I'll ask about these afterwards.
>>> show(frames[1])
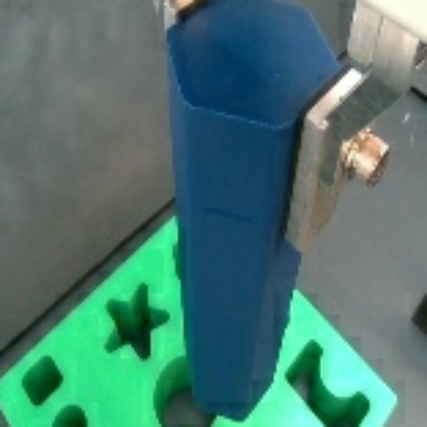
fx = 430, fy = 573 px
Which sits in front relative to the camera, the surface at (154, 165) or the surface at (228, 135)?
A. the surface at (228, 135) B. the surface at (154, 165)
A

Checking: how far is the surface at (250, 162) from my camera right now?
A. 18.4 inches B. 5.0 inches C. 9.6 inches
B

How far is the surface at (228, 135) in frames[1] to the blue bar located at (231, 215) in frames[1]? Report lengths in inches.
1.0 inches

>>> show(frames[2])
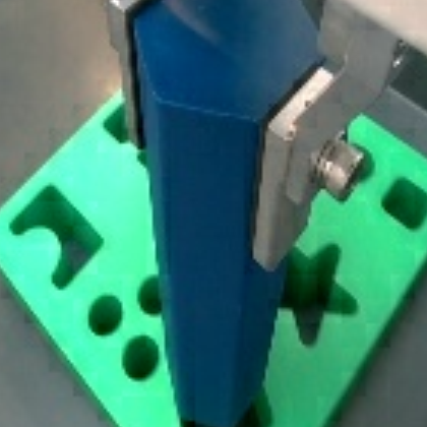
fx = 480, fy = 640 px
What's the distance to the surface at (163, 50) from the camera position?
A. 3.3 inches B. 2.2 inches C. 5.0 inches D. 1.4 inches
C

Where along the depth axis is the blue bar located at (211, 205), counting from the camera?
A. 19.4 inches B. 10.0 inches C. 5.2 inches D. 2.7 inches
C

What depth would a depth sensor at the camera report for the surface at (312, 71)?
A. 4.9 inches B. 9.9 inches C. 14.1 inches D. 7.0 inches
A

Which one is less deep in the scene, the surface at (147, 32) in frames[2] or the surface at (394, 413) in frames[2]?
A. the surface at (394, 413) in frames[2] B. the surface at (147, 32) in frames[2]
B

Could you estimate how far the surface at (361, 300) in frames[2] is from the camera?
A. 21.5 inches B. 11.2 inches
B

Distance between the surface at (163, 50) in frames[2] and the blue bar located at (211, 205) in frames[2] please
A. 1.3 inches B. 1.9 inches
A

